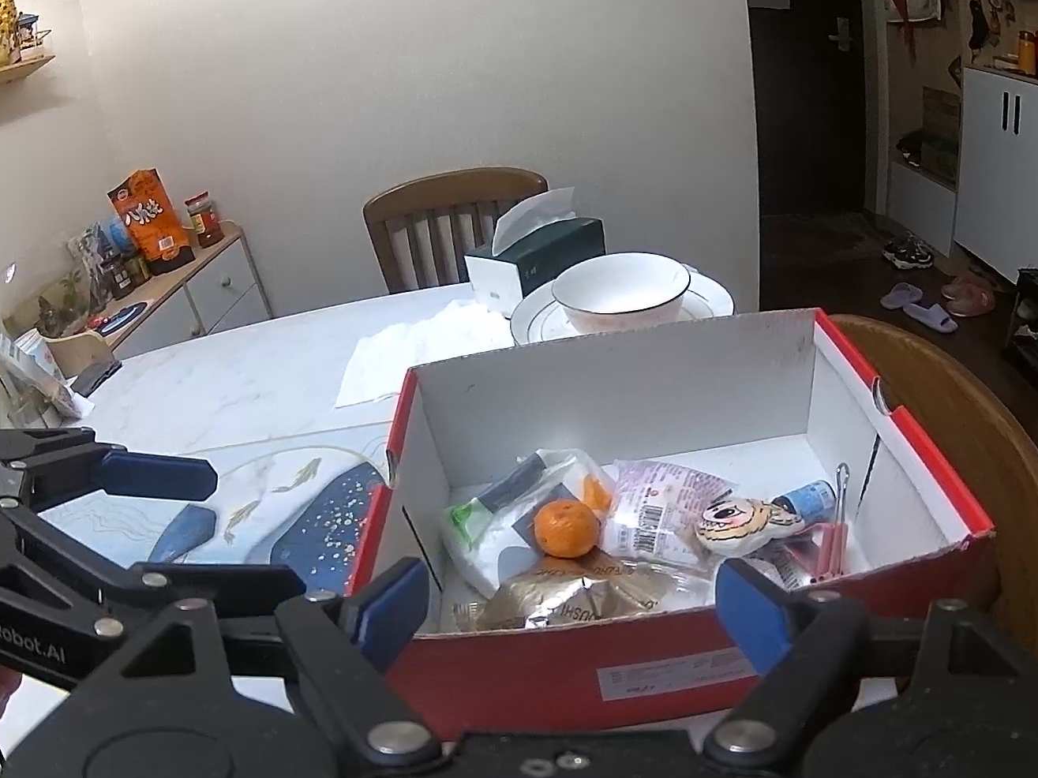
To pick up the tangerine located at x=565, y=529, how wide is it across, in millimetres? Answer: 38 millimetres.
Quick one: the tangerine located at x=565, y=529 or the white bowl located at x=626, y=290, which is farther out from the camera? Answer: The white bowl.
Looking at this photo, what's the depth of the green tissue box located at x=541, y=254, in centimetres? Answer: 61.4 centimetres.
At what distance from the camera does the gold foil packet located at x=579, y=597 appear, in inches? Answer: 11.2 inches.
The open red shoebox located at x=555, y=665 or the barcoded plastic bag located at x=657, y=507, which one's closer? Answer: The open red shoebox.
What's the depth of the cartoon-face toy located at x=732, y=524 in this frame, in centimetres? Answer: 29.5 centimetres.
